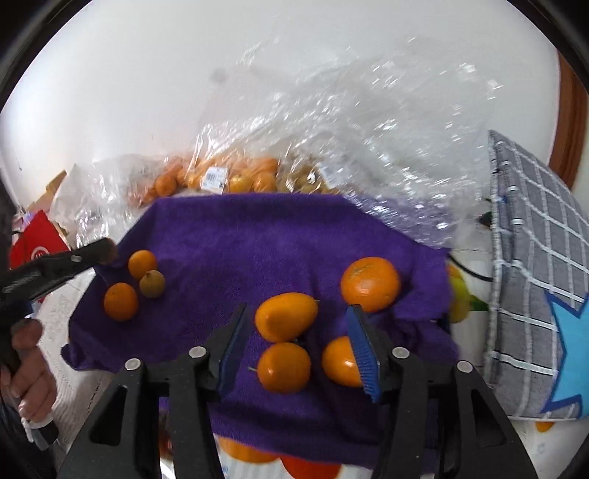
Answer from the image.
What is the depth value of the point at <261, 143>?
(A) 86.8 centimeters
(B) 50.8 centimeters
(C) 29.8 centimeters
(D) 148.3 centimeters
(C) 29.8 centimeters
Is the point at <268, 164> at less than 60 centimeters from the camera?
(A) No
(B) Yes
(B) Yes
Could you figure out which of the point at <201, 176> and the point at <344, 364> is farther away?
(A) the point at <344, 364>
(B) the point at <201, 176>
(B) the point at <201, 176>
Taking depth into account, what's the distance between the point at <344, 364> and the point at <261, 143>?
(A) 29.7 centimeters
(B) 48.7 centimeters
(A) 29.7 centimeters
Please identify which of the point at <255, 66> and the point at <194, 161> is nearest the camera.
(A) the point at <194, 161>
(B) the point at <255, 66>
(B) the point at <255, 66>
